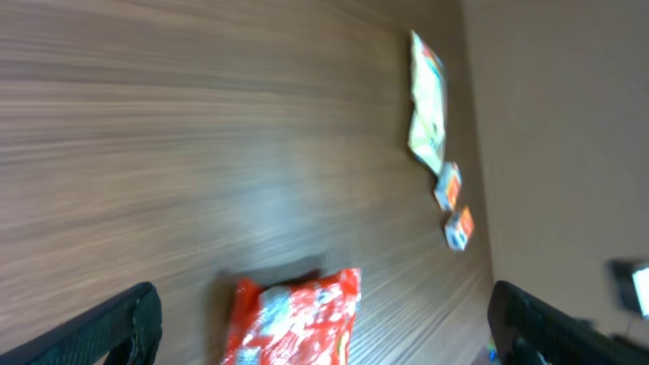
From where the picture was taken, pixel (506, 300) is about 3 in away.
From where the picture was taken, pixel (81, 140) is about 9 in away.
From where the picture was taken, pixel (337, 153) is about 16 in away.
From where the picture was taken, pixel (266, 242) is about 13 in away.
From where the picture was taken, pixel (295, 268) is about 14 in away.
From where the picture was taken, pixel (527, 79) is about 26 in away.
